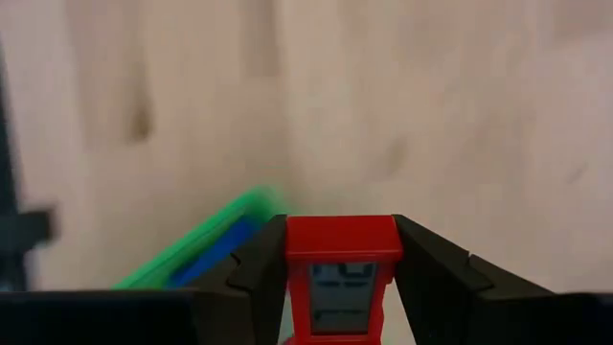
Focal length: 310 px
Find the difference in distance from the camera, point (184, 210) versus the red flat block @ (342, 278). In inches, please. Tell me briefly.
by 4.6 inches
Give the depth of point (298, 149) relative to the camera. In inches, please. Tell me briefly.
The camera is 8.3 inches from point (298, 149).
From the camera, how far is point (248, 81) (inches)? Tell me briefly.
Around 8.2 inches.
